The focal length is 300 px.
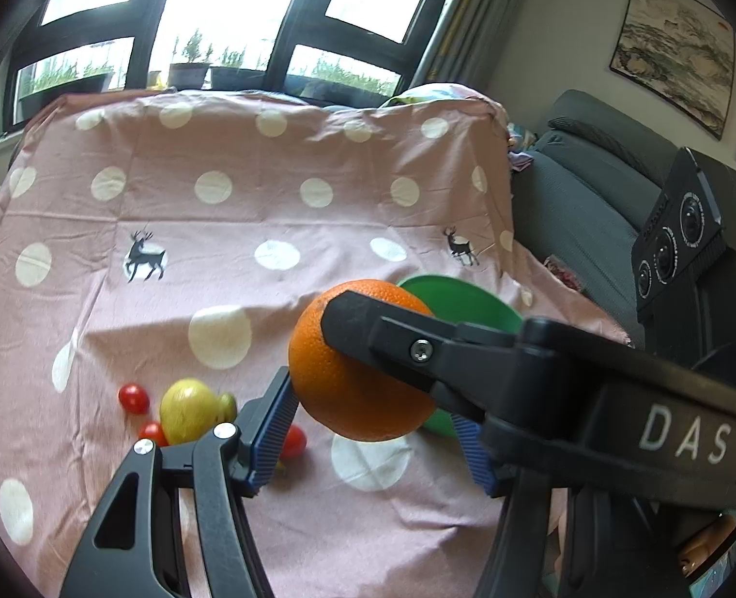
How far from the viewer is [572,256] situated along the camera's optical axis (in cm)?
63.3

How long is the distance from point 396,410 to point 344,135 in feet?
2.063

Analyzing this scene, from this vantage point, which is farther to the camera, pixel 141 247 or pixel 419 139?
pixel 419 139

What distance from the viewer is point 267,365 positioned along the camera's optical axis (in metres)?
0.280

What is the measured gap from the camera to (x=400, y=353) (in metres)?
0.068

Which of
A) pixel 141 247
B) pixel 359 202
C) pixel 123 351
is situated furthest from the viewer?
pixel 359 202

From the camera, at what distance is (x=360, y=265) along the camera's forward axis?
461 mm

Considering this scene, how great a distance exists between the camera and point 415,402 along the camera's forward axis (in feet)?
0.305

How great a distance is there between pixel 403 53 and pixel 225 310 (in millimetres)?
1439

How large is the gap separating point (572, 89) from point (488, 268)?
1031mm

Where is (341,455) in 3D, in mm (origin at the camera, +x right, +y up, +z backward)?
(-24, -135, -229)

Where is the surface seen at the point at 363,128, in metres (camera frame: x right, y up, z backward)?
(-0.013, 0.387, -0.595)

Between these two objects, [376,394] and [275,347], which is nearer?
[376,394]

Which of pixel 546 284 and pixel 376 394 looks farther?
pixel 546 284

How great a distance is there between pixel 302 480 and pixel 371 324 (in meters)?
0.199

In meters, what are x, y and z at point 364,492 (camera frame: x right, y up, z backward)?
(-0.004, -0.160, -0.209)

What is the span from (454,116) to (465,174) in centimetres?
16.5

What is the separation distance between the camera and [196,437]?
0.553 ft

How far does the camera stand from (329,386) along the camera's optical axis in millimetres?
92

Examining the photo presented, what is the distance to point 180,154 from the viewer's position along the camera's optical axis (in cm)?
40.4

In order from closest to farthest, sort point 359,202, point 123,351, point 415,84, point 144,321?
point 123,351 < point 144,321 < point 359,202 < point 415,84

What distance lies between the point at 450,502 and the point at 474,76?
59.65 inches

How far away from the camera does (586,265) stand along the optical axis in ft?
2.009
